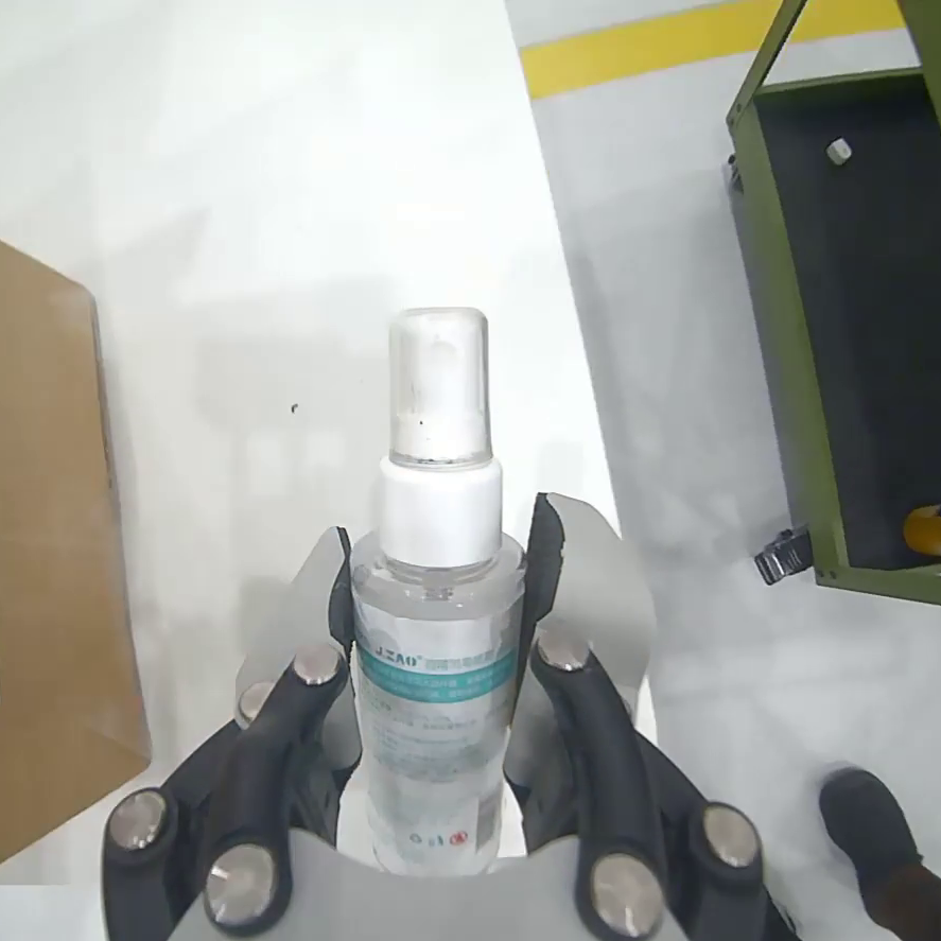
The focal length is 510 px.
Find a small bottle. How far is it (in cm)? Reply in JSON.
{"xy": [438, 577], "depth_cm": 10.1}
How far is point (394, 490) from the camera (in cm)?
9.8
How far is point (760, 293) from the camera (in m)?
0.746
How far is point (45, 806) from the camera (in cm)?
18.4
